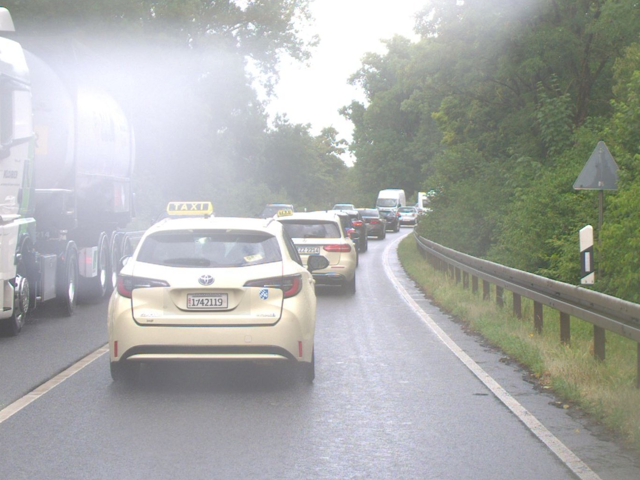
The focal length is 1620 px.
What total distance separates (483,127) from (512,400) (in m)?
59.5

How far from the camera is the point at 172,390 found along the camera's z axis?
13056mm

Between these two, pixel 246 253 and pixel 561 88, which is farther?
pixel 561 88

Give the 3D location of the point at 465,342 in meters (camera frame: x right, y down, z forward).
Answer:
(1.68, 1.18, 18.74)

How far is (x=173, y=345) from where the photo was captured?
12.8 m

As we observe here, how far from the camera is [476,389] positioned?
14.1 meters

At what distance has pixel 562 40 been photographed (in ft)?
138

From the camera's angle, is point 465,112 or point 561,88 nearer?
point 561,88

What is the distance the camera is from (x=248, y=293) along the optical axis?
1279 cm

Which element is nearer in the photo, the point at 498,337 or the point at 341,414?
the point at 341,414

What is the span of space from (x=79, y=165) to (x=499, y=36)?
21137mm

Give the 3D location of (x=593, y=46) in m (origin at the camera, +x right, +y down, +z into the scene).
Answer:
(7.50, -5.28, 44.48)

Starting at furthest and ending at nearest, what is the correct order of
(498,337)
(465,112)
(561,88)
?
(465,112)
(561,88)
(498,337)

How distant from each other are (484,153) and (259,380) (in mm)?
56840

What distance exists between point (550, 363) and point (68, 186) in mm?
10022

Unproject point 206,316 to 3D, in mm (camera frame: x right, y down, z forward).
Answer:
(-905, 605, 12825)

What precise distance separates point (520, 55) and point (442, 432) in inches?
1247

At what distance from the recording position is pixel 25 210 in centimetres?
1875

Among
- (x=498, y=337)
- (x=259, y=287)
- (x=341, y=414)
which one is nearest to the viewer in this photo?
(x=341, y=414)

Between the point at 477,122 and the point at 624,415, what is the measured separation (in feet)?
197

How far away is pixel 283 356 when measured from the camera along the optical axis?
12.7 metres

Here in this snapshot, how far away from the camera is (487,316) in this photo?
70.6ft

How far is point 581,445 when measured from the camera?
10534mm
